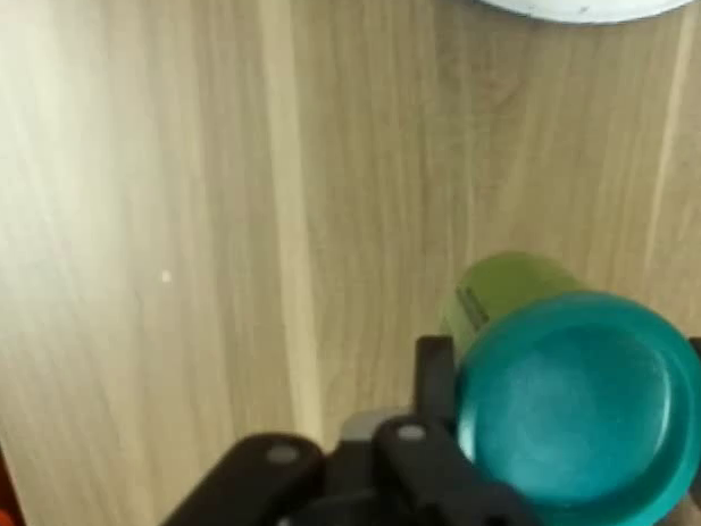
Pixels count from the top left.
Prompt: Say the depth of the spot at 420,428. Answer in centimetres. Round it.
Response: It's 12 centimetres away.

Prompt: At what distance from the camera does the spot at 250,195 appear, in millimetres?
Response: Roughly 318 millimetres from the viewpoint.

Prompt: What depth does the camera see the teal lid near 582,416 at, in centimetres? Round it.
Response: Estimated at 15 centimetres.

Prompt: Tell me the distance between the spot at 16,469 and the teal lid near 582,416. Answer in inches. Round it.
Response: Estimated: 11 inches.

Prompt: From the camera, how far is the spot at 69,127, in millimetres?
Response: I'd estimate 294 millimetres.

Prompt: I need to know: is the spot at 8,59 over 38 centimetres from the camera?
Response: No.

